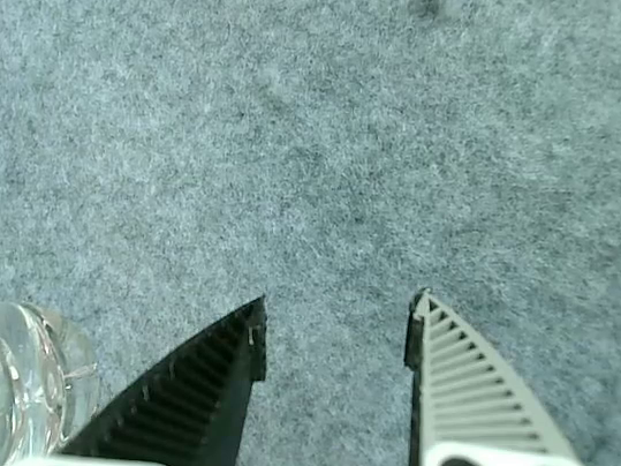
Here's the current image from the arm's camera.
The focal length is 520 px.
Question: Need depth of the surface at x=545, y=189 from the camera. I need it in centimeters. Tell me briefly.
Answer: Relative to the camera, the surface at x=545, y=189 sits at a depth of 15.9cm.

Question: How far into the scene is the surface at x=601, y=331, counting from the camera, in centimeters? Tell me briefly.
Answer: Looking through the camera, the surface at x=601, y=331 is about 14.9cm away.

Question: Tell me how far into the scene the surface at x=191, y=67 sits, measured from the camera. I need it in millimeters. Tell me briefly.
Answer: The estimated depth of the surface at x=191, y=67 from the camera is 205mm.

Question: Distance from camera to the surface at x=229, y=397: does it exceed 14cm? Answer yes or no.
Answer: No.

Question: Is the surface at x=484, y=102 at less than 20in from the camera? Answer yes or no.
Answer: Yes.

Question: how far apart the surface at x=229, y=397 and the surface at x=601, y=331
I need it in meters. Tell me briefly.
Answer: distance from the surface at x=229, y=397 to the surface at x=601, y=331 is roughly 0.108m

